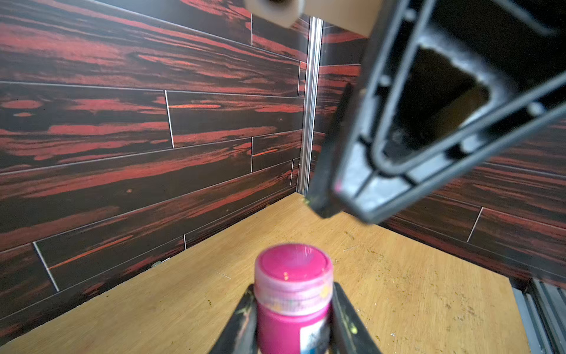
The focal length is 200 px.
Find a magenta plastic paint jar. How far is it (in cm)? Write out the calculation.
Location: (293, 267)
Edges: (256, 298), (331, 298)
Span in pixels = 331 - 256 = 75 px
Physical span ≈ 2.8 cm
Distance from the camera = focal length × physical span / span in pixels = 200 × 2.8 / 75 = 7.5 cm
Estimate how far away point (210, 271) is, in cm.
46.3
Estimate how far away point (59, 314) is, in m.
0.365
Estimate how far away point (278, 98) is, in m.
0.644
